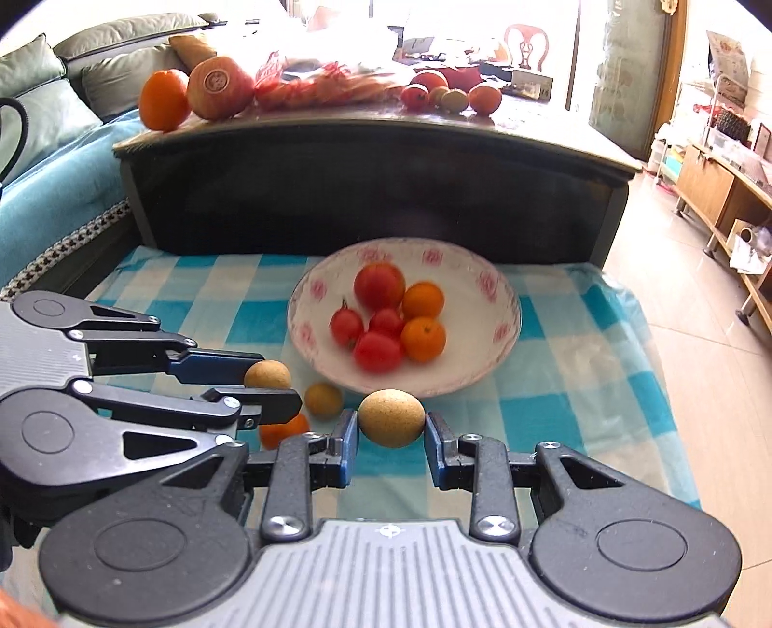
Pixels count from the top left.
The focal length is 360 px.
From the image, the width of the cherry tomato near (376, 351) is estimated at 3.3 cm.
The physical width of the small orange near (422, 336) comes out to 3.2 cm.
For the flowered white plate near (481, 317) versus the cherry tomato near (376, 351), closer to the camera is the cherry tomato.
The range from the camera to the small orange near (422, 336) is 25.5 cm.
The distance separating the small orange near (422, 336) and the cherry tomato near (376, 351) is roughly 3.5 cm.
